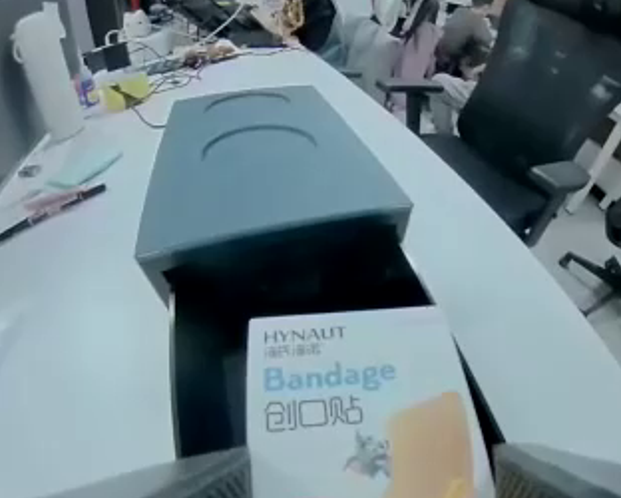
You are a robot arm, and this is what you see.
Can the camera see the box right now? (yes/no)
Yes
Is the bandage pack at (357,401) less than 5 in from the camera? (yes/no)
Yes
